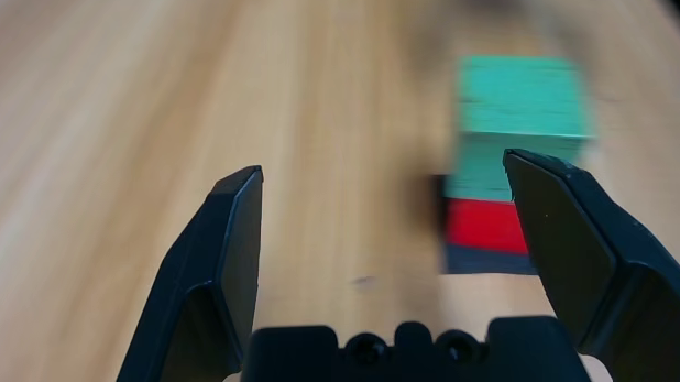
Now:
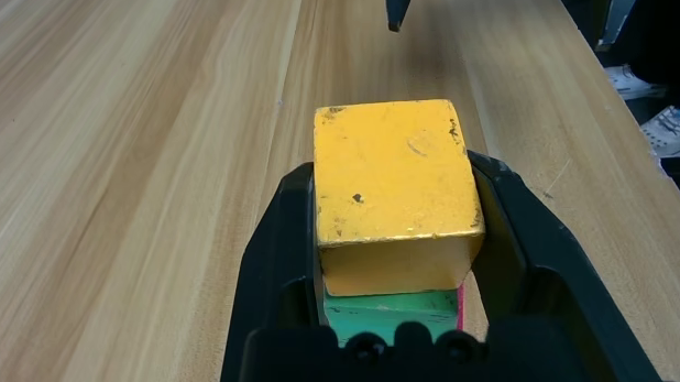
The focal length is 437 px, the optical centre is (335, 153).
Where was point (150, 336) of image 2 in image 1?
hidden
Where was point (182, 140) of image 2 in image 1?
[257, 50]
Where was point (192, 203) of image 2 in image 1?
[275, 104]
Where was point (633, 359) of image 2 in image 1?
on the gripper
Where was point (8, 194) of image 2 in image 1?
[87, 92]
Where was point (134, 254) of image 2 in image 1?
[224, 147]
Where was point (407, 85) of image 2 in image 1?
[478, 9]
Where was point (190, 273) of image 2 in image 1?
[283, 163]
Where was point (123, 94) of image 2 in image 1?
[190, 8]
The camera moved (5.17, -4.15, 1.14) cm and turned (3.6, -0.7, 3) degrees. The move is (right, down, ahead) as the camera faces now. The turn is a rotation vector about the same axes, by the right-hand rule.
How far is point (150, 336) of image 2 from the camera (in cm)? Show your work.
Match in image 1: hidden, so can't triangulate
Depth by eye ≈ 20.7 cm
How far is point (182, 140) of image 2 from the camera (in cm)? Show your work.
Match in image 1: (257, 50)
Lens distortion: small
Without the rotation = (257, 50) rotated by (-3.6, 0.7, -3) degrees = (259, 83)
Shift in x = 259 - 182 = 77 px
Pixels from centre = 259 - 335 = -76 px
Depth = (focal length · move right - pixels from centre · move ahead) / shift = (437 · 5.17 - (-76) · 1.14) / 77 = (2259.29 - (-86.64)) / 77 = 2345.93 / 77 = 30.5 cm
